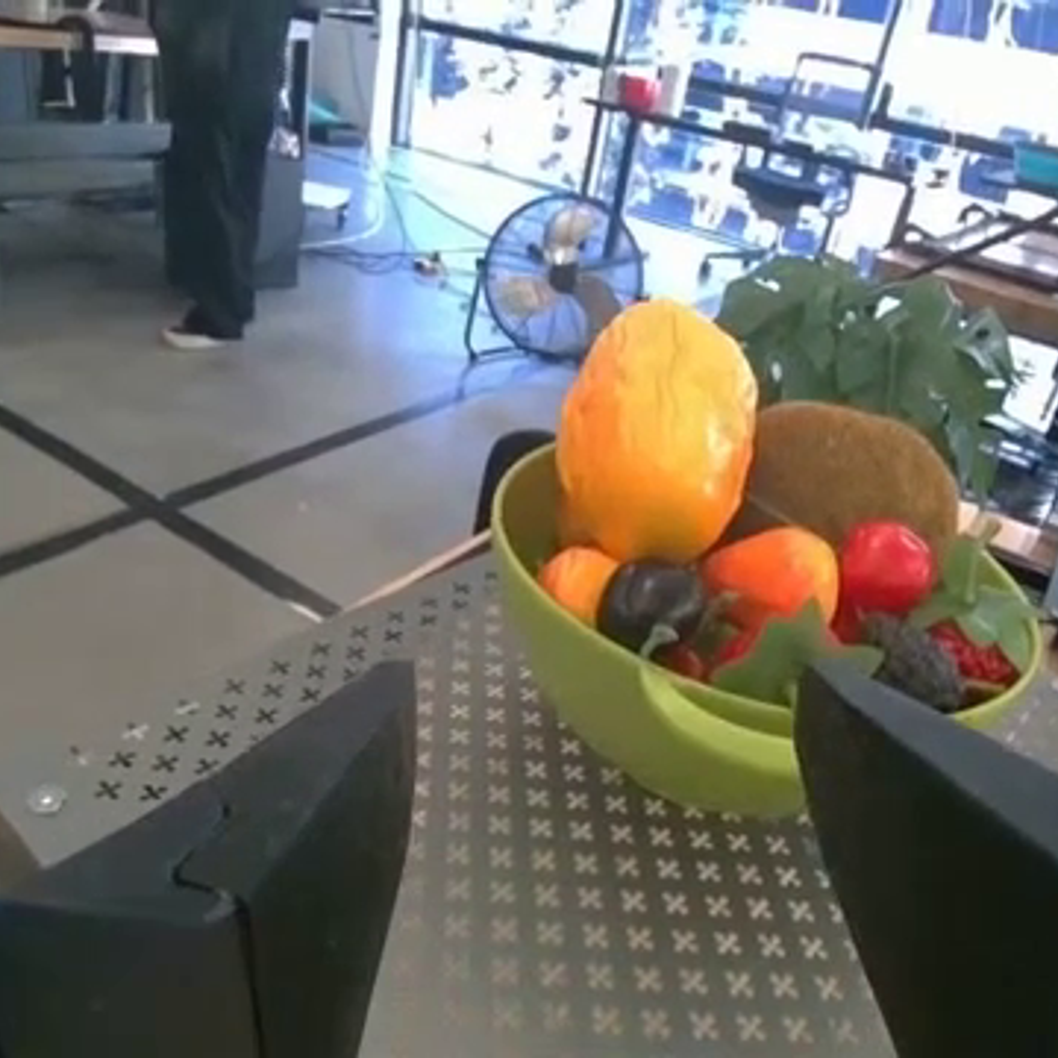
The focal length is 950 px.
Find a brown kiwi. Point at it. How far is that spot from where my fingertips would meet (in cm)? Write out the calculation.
Where the fingertips would meet: at (626, 704), depth ≈ 11.0 cm
Brown kiwi: at (847, 468), depth ≈ 26.1 cm
Ahead = object depth - fingertip depth = 26.1 - 11.0 = 15.1 cm
Right of the fingertips ≈ 7.5 cm
Down from the fingertips ≈ -3.8 cm
Distance = √(ahead² + right² + down²) = √(15.1² + 7.5² + (-3.8)²) = 17.3 cm
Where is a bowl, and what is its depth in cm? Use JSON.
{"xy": [697, 739], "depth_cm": 19.7}
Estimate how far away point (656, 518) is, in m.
0.243
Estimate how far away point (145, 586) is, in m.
1.965
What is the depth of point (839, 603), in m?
0.241
